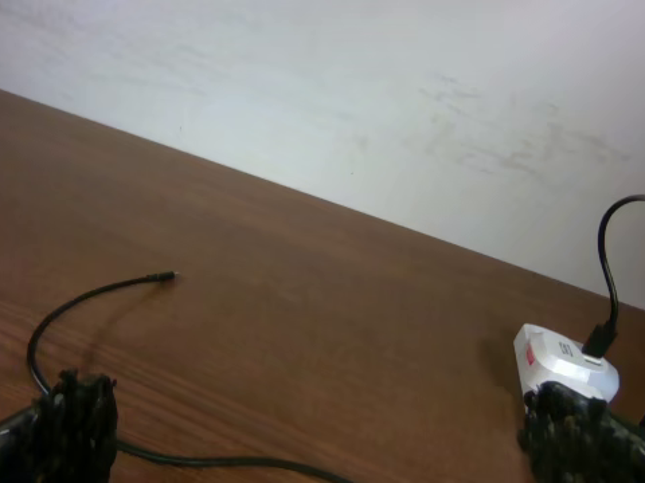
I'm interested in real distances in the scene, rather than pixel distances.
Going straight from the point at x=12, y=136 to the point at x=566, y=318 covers 0.735m.
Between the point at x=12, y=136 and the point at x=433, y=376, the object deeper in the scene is the point at x=12, y=136.
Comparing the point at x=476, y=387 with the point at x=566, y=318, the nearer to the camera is the point at x=476, y=387.
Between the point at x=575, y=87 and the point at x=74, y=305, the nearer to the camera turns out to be the point at x=74, y=305.
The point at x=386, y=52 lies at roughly 0.541m from the camera.
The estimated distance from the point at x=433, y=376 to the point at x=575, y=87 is 0.387m.
